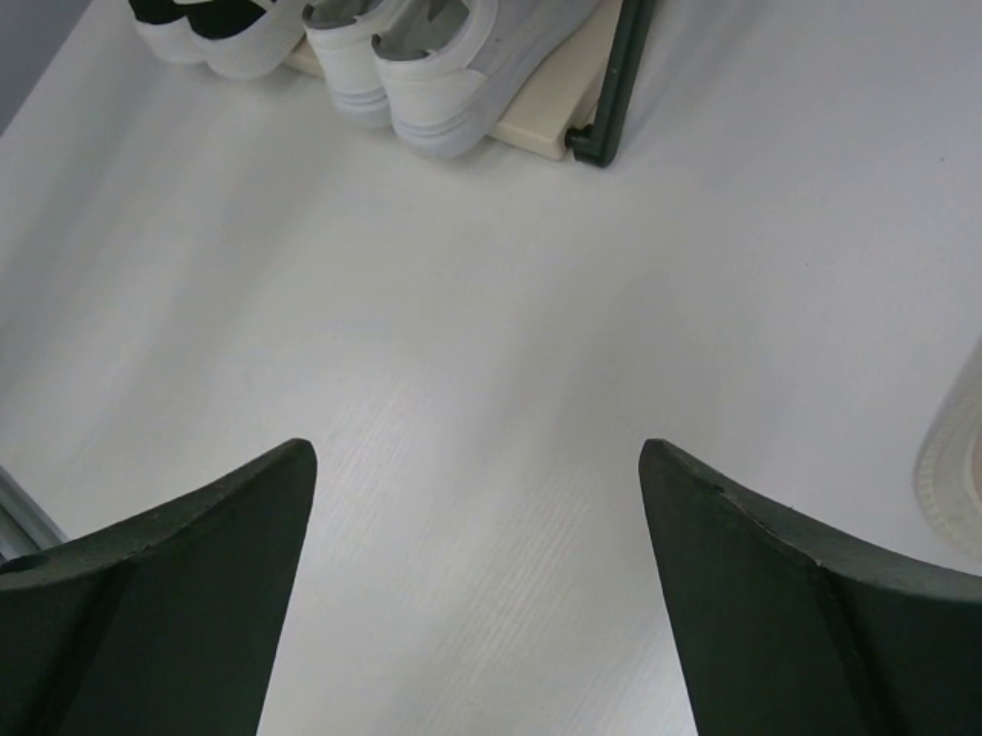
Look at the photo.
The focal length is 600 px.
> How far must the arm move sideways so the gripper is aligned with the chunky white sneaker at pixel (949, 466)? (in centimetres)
23.0 cm right
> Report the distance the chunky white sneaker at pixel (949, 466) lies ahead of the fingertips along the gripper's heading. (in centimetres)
7.2 cm
